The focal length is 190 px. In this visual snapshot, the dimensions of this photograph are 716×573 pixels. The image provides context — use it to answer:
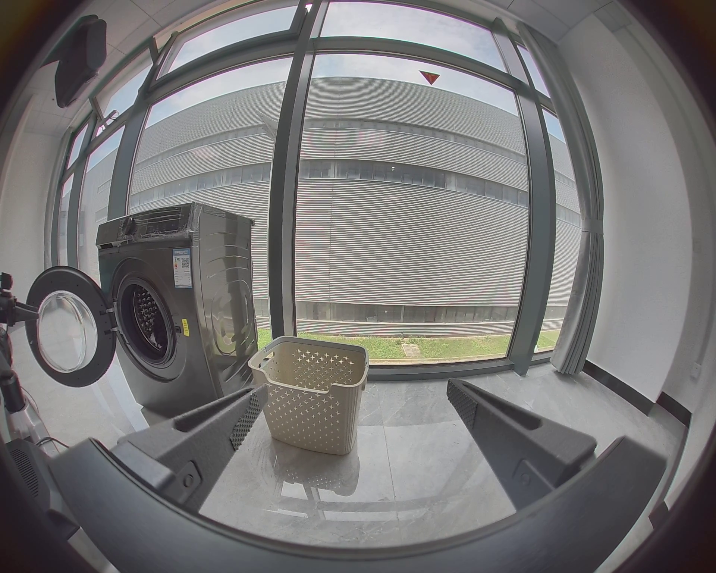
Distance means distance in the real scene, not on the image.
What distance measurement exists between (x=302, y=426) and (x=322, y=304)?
0.599 m

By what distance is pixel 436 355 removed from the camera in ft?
3.647

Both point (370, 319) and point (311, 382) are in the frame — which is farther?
point (370, 319)

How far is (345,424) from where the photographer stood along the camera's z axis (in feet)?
1.734

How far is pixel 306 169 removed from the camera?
881 mm

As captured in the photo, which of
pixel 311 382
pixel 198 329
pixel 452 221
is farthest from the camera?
pixel 452 221

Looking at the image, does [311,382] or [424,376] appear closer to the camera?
[311,382]

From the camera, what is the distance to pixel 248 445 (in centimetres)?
55.1

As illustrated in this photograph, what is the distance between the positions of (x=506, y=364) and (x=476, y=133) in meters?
1.484

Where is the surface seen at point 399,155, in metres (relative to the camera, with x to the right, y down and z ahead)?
(0.220, -0.673, 0.874)

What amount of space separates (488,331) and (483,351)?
150 millimetres

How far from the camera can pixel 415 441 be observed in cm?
63.2

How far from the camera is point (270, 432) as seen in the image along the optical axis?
0.598 meters

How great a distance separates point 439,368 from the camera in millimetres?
1086

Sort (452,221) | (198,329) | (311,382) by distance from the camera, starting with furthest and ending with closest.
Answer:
(452,221) → (311,382) → (198,329)

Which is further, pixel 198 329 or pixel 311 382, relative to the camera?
pixel 311 382

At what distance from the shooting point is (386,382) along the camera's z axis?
40.11 inches

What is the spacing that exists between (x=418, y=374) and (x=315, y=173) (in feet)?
4.050

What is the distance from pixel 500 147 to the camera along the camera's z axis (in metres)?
0.862

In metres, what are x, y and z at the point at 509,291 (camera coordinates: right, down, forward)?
(0.976, 0.036, 1.050)

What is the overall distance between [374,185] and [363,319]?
706 mm

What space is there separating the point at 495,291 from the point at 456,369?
540mm

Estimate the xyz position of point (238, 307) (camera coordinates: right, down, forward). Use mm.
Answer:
(-481, 88, 708)
